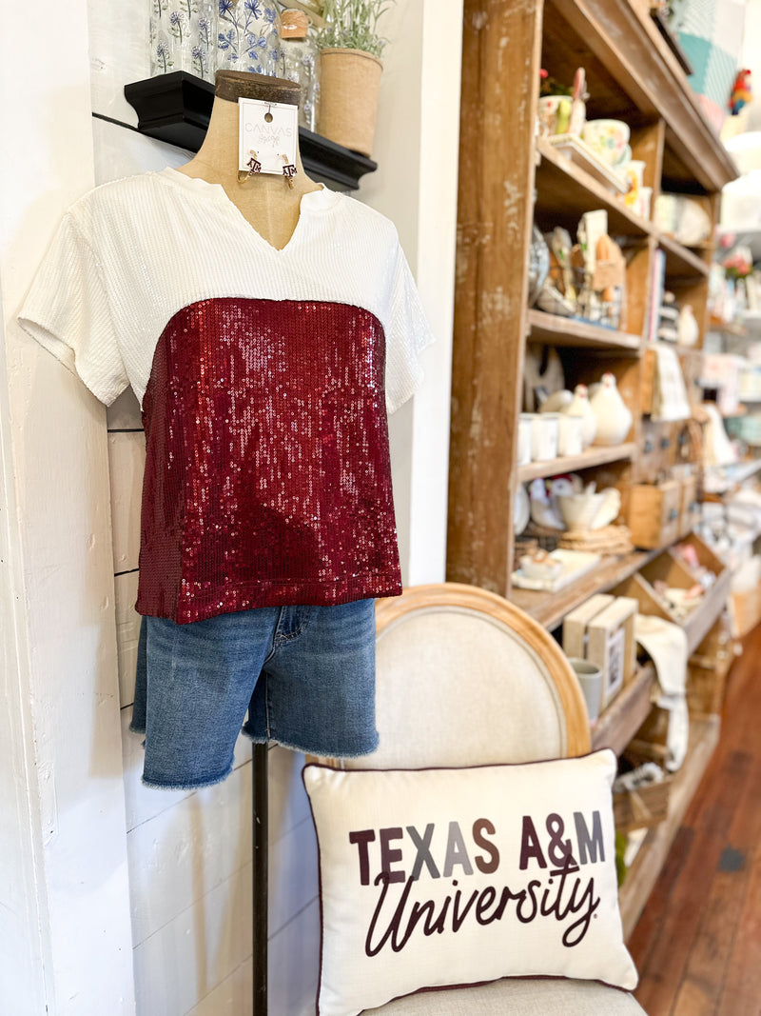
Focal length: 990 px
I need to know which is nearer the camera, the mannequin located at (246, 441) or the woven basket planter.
The mannequin.
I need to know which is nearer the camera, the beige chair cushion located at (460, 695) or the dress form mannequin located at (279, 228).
The dress form mannequin.
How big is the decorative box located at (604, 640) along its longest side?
0.24m.
